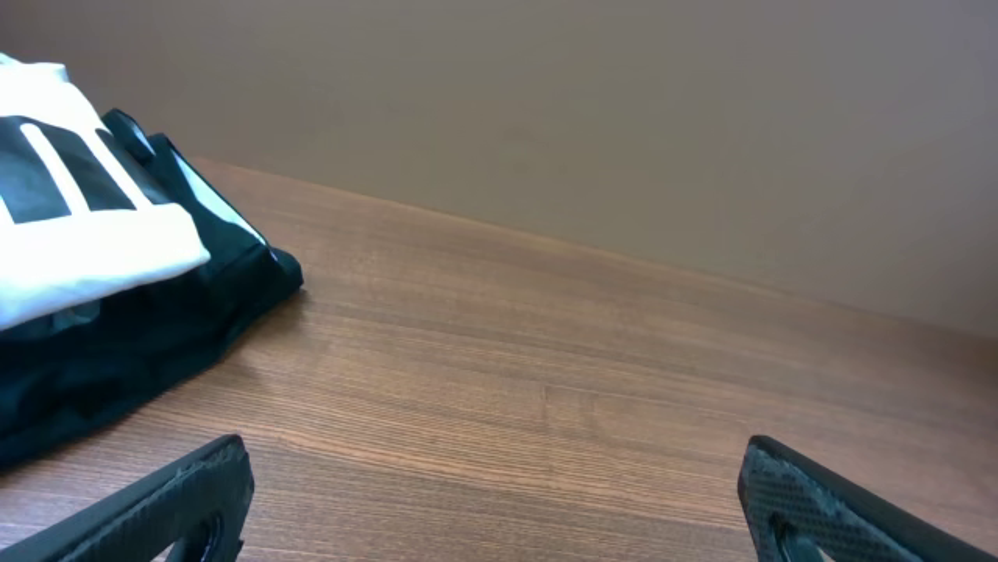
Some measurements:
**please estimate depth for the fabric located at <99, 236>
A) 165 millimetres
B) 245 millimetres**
B

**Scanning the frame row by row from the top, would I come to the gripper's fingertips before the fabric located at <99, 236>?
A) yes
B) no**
B

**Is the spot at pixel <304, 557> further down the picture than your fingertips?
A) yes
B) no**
A

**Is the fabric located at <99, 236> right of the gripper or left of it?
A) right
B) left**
B

